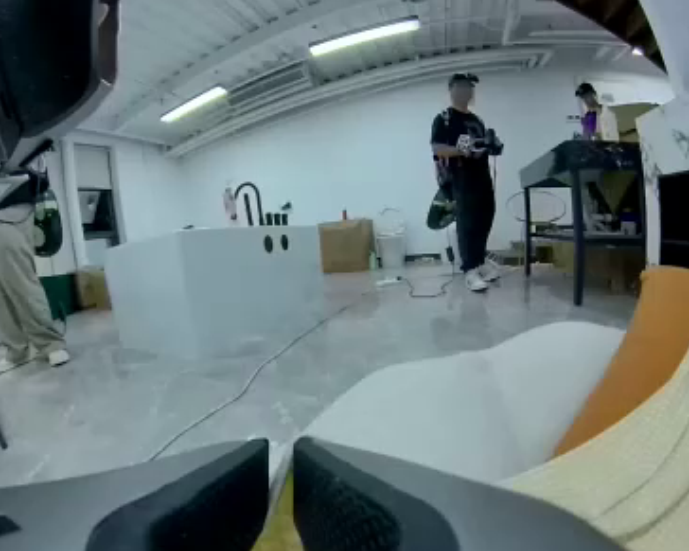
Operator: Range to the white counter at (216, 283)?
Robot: 1.210 m
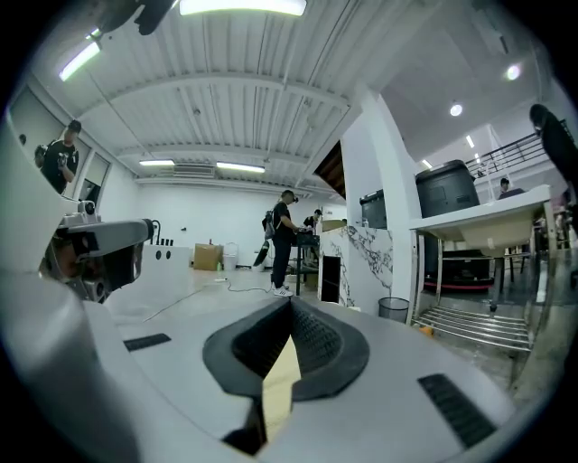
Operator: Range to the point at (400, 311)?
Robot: 0.661 m
